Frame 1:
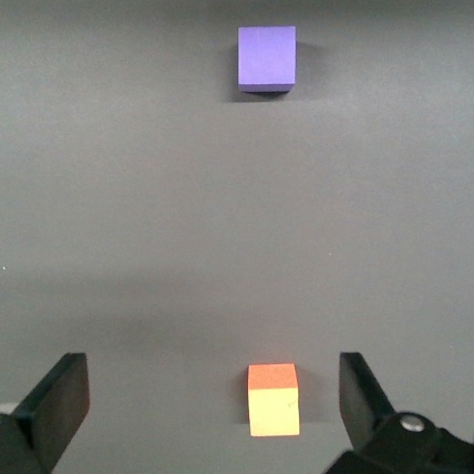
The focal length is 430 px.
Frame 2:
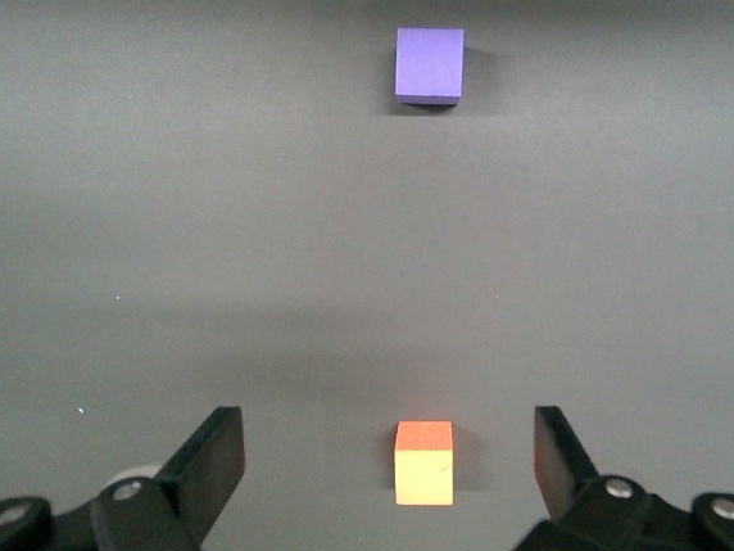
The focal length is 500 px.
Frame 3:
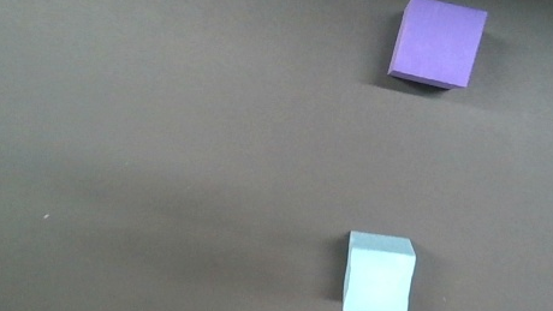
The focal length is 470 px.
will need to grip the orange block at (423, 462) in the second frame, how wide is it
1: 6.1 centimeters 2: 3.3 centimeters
1
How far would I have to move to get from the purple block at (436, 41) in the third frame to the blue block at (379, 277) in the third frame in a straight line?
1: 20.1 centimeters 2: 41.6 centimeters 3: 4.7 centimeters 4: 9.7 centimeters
1
